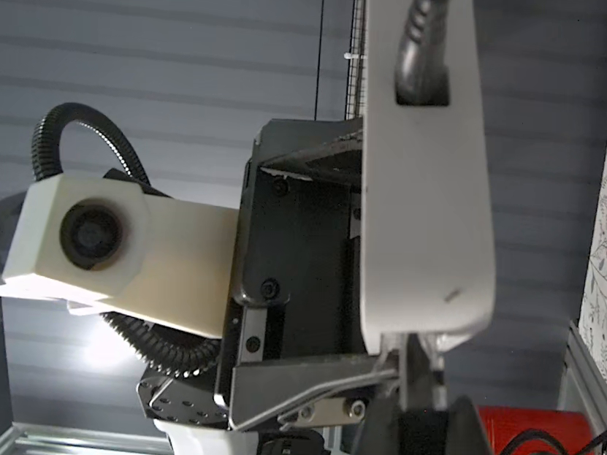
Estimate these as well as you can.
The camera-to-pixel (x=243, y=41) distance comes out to 734 mm.
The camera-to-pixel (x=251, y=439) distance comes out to 479 mm.
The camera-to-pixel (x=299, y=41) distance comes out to 714 mm.
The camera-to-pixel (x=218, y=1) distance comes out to 725 mm.
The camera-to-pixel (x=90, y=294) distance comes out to 183 mm.
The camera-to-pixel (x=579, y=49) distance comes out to 618 mm.
